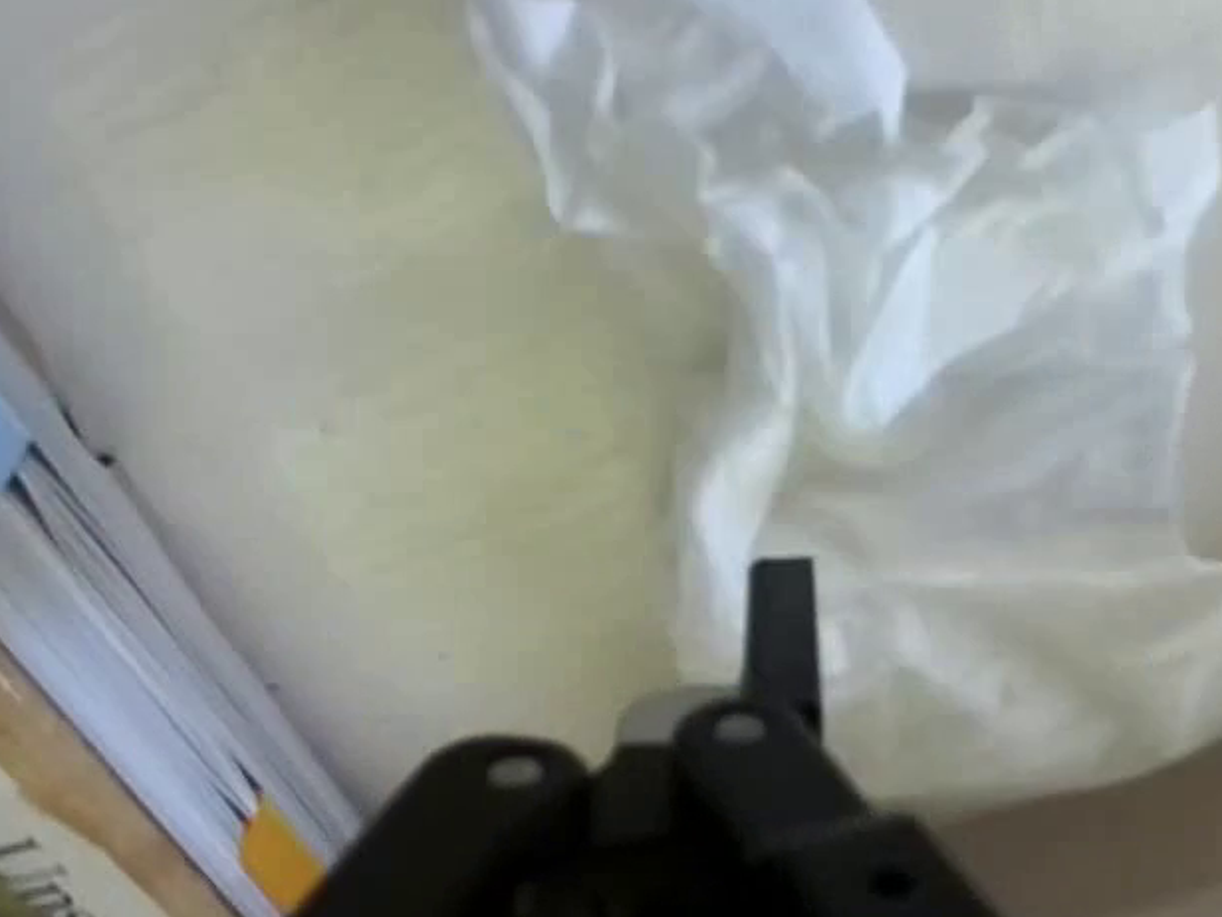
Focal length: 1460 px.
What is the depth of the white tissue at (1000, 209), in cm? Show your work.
Physical size ≈ 9.0 cm
Edges: (655, 323), (1217, 139)
Size in the image = √((1217 − 655)² + (323 − 139)²) = 591 px
Distance from the camera = focal length × physical size / size in the image = 1460 × 9.0 / 591 = 22.2 cm
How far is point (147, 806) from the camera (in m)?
0.207
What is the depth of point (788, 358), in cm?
20.8
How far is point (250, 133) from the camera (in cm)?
19.8
